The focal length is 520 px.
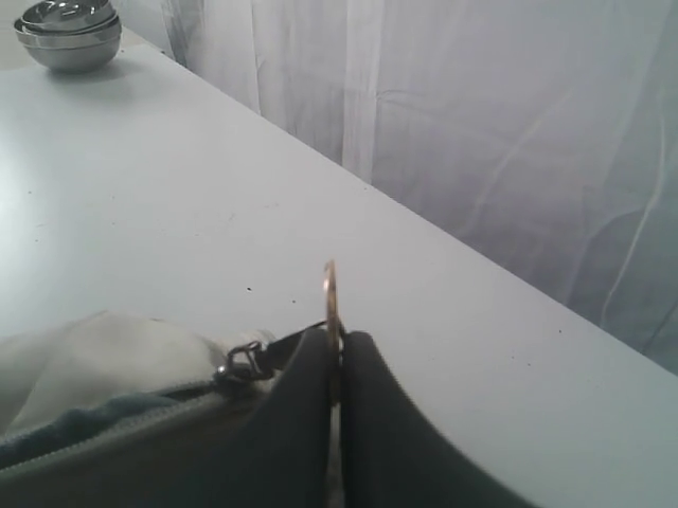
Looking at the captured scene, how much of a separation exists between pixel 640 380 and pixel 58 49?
811 millimetres

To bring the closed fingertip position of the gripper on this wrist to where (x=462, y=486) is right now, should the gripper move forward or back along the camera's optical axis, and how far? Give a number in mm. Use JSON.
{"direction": "back", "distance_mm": 56}

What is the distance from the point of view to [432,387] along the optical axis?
0.359 meters

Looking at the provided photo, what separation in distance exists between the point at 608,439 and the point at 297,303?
0.234 m

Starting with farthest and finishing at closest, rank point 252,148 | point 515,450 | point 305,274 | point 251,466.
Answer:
1. point 252,148
2. point 305,274
3. point 515,450
4. point 251,466

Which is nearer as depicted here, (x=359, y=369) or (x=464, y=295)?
(x=359, y=369)

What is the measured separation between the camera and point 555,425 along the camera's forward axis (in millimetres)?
337

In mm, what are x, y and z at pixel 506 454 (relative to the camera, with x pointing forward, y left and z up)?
(320, -103, -136)

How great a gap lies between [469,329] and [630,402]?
0.114 m

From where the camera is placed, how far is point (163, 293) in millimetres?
429

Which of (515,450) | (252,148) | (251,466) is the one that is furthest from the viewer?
(252,148)

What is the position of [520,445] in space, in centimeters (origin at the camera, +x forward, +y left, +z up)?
(32.6, -11.3, -13.3)

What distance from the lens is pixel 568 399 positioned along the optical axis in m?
0.353

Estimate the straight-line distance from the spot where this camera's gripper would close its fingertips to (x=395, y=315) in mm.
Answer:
300

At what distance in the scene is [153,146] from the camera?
635 mm

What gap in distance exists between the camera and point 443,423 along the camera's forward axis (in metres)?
0.335

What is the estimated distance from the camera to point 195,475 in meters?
0.063

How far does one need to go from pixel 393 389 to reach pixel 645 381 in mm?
351

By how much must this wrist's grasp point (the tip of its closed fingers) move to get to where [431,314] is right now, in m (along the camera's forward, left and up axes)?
(0.296, -0.075, -0.035)

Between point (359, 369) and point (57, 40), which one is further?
point (57, 40)

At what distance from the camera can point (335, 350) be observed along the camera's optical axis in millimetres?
103

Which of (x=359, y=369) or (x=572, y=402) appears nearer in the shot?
(x=359, y=369)

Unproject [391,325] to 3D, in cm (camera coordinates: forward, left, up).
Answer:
(40.7, -4.2, -7.4)

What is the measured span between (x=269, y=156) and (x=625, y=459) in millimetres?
457

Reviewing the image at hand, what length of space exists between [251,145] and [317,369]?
22.52 inches

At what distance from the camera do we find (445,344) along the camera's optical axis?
39.1 cm

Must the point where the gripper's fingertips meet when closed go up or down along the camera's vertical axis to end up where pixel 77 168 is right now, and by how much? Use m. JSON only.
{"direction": "up", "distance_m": 0.102}
